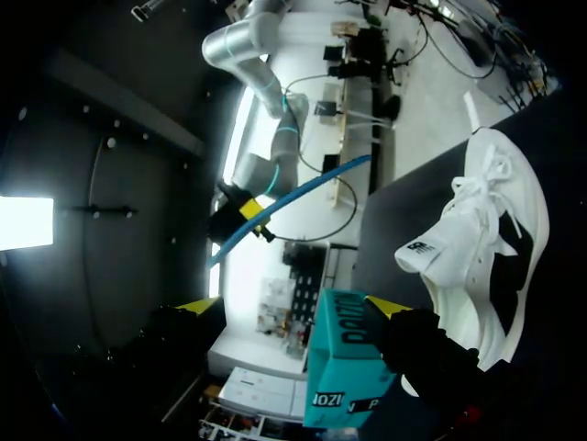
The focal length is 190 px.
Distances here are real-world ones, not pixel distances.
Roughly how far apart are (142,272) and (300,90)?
164.56 inches

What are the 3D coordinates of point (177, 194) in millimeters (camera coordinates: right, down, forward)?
(-1945, -519, 2798)

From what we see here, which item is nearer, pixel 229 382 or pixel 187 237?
pixel 229 382

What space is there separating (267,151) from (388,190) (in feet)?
9.926

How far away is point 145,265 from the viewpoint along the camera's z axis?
220.0 centimetres

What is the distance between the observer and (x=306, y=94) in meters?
3.117

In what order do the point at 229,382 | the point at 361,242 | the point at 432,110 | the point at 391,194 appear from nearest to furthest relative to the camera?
the point at 391,194
the point at 361,242
the point at 432,110
the point at 229,382

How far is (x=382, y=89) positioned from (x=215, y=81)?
327.1 cm

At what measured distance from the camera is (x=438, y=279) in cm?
10.8

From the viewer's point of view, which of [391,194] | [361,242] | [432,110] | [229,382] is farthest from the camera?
[229,382]

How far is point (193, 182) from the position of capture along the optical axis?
3.063m

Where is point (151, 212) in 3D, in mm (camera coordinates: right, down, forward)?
(-2057, -183, 2258)

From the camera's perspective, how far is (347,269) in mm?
3078

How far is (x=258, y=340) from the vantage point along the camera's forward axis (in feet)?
11.077

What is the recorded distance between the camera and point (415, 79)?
1461 millimetres

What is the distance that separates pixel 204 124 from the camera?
9.893 feet

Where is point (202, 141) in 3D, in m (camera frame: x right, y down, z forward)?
(-1.564, -1.424, 2.832)

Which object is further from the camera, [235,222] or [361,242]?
[361,242]

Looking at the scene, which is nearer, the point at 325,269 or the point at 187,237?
the point at 325,269

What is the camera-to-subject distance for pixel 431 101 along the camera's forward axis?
1.229 meters

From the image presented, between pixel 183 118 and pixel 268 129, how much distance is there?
61.16 inches

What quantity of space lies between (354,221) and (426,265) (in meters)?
3.091

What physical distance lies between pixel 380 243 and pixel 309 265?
2.303 meters
